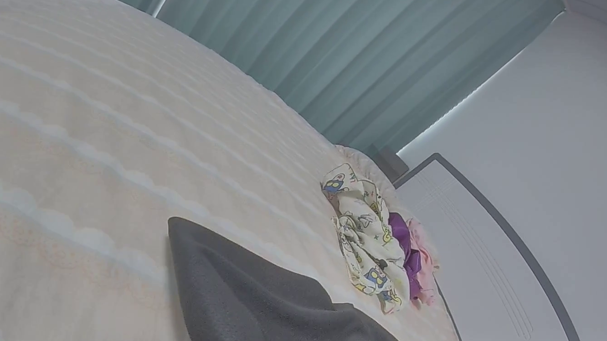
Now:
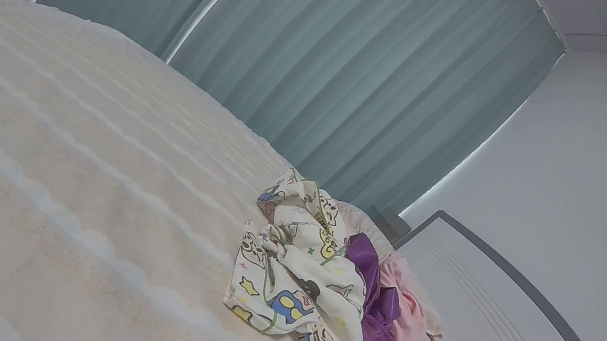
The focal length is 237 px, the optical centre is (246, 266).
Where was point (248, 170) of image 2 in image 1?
[299, 152]
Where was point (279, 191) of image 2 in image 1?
[344, 187]
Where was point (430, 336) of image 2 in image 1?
[429, 267]
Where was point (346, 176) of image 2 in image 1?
[347, 119]
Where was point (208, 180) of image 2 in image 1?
[300, 186]
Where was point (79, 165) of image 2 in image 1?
[266, 214]
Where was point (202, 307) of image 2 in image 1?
[348, 289]
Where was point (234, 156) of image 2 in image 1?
[285, 139]
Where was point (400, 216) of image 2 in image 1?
[398, 154]
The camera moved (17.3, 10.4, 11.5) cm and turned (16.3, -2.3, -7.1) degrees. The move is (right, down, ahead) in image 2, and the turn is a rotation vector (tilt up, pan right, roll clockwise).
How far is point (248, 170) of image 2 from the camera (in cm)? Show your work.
In image 1: (299, 152)
Lens distortion: too large to triangulate
Depth ≈ 47.7 cm
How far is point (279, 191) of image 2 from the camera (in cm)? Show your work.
In image 1: (344, 187)
Lens distortion: too large to triangulate
Depth ≈ 33.4 cm
